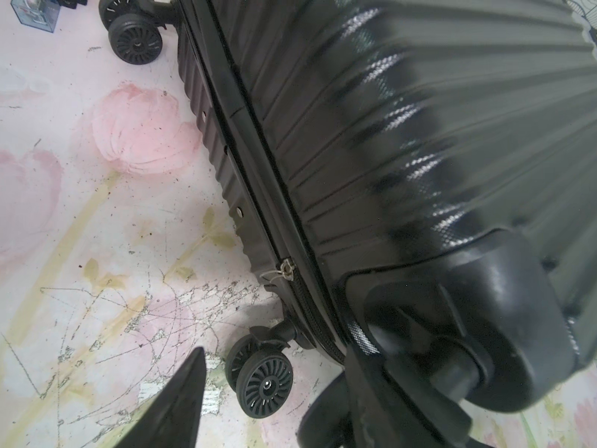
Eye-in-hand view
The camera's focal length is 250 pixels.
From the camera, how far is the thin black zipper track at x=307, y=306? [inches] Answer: 6.4 inches
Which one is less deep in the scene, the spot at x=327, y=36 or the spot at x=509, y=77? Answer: the spot at x=327, y=36
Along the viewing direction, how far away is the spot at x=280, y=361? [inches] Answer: 8.7 inches
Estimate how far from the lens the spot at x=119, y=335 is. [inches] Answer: 8.2 inches
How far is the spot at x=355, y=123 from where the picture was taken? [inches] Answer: 3.8 inches
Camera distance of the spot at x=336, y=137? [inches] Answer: 4.0 inches
